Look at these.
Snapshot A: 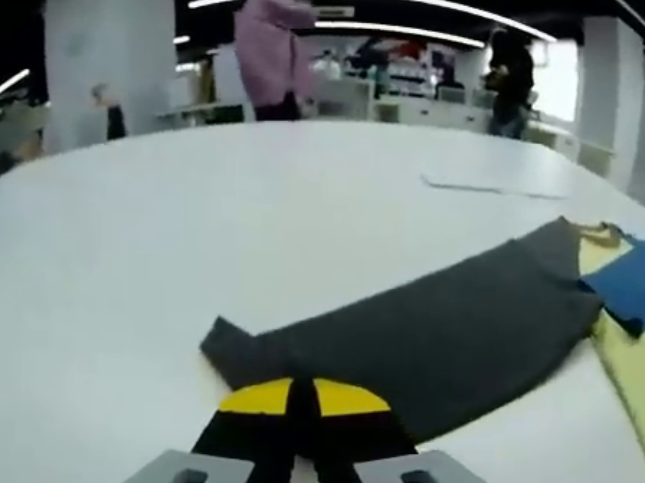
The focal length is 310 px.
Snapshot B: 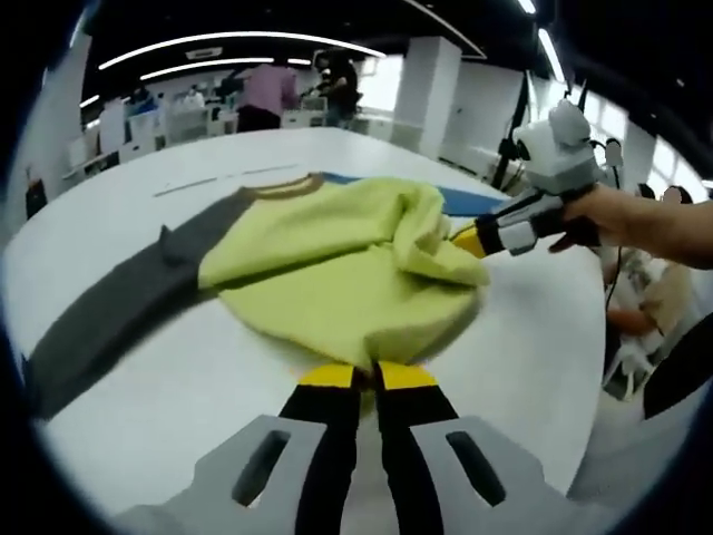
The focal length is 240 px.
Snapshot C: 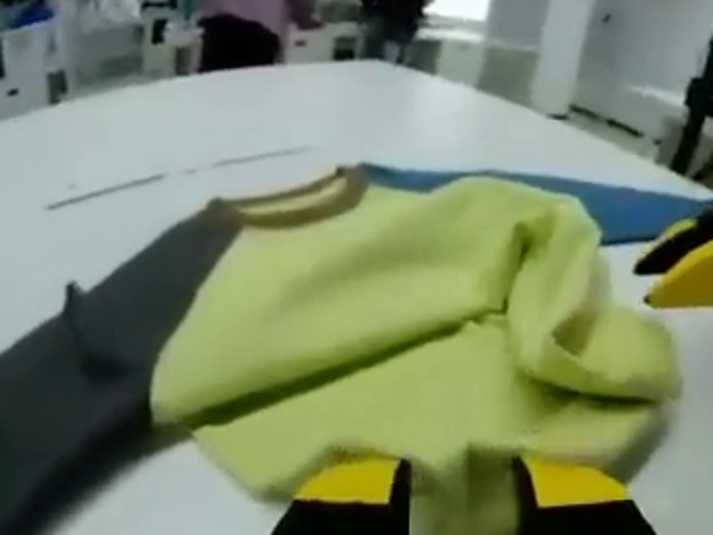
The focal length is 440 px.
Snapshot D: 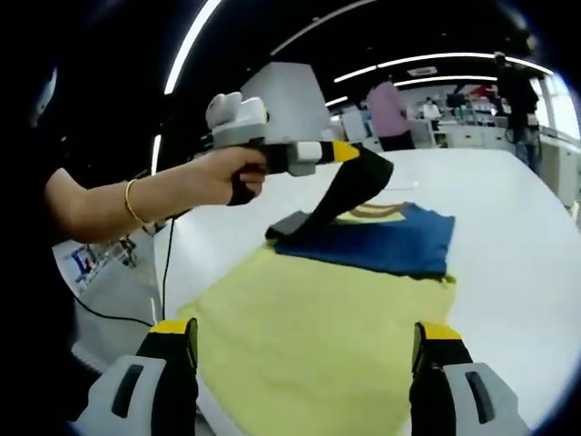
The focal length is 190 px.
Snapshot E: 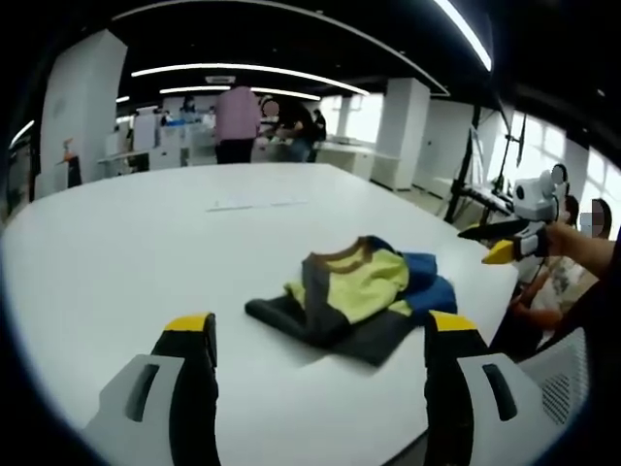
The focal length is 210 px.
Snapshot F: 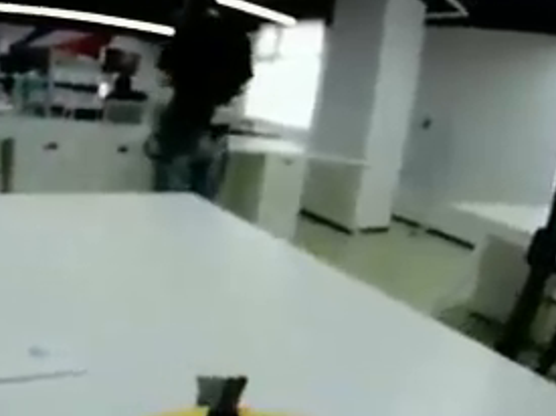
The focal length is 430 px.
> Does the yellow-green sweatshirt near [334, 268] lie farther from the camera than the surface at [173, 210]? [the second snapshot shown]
no
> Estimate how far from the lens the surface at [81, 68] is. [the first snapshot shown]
From the lens, the surface at [81, 68] is about 1.67 m away.
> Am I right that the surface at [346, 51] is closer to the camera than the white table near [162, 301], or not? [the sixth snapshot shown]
no
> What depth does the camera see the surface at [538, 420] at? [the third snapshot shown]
Looking through the camera, the surface at [538, 420] is about 0.16 m away.
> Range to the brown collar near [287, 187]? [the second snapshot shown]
The brown collar near [287, 187] is at a depth of 0.32 m.
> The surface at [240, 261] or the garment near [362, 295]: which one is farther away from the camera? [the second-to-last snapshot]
Out of the surface at [240, 261] and the garment near [362, 295], the one further from the camera is the surface at [240, 261].
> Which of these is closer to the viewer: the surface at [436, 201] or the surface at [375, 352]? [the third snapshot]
Measured from the camera, the closer of the surface at [436, 201] and the surface at [375, 352] is the surface at [375, 352].
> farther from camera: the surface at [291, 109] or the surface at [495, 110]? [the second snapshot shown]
Checking the surface at [291, 109] against the surface at [495, 110], the farther from the camera turns out to be the surface at [495, 110].
